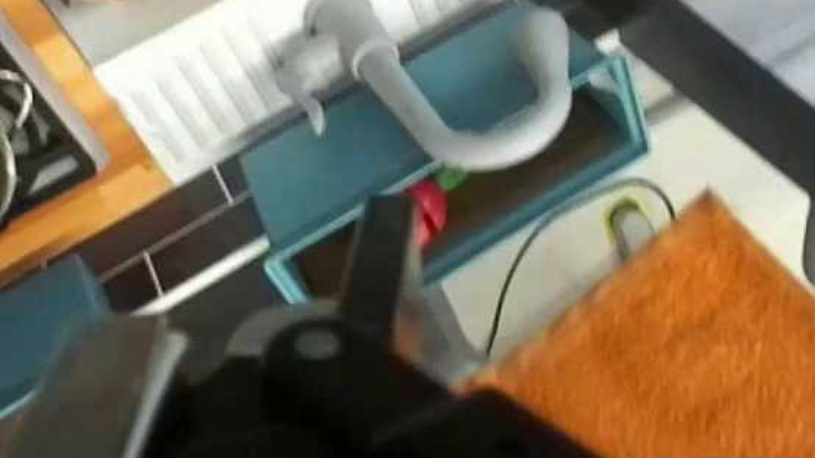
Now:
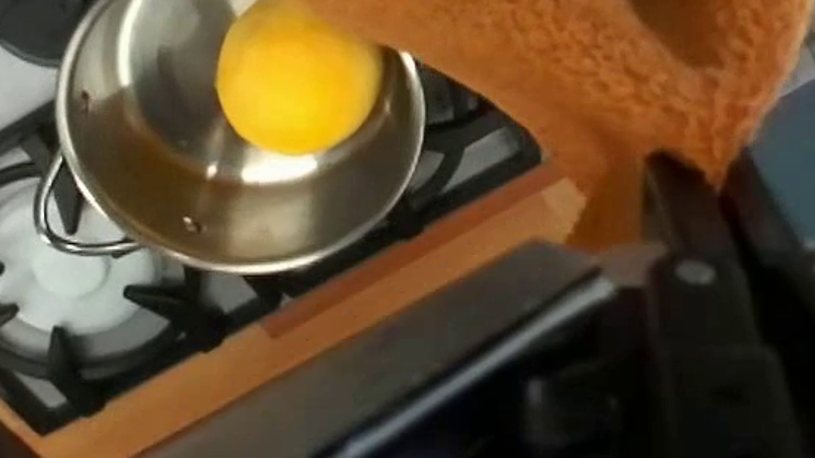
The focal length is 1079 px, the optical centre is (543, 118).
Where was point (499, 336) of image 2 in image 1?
on the gripper
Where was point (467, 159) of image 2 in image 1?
[42, 175]
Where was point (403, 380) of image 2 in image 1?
on the gripper
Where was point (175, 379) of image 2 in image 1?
out of view
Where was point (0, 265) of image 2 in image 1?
out of view
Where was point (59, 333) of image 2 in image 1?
out of view
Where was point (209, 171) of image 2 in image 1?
out of view
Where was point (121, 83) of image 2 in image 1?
out of view
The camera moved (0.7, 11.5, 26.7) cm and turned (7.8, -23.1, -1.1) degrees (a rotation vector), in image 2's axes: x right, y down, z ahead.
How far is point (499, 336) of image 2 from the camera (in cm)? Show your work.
Same point in image 1: it moves with the camera, so can't triangulate
Depth by eye ≈ 10.8 cm
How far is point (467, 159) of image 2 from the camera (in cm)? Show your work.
Same point in image 1: (42, 175)
Lens distortion: small
With the camera's turn undone = (42, 175) rotated by (-7.8, 23.1, 1.1) degrees = (504, 309)
Shift in y = 309 − 159 = 150 px
Pixels from centre = 309 − 118 = 191 px
Depth = (focal length × move down − pixels from centre × move ahead) / shift = (1079 × 11.5 − 191 × 26.7) / 150 = (12408.5 − 5099.7) / 150 = 7308.8 / 150 = 48.7 cm
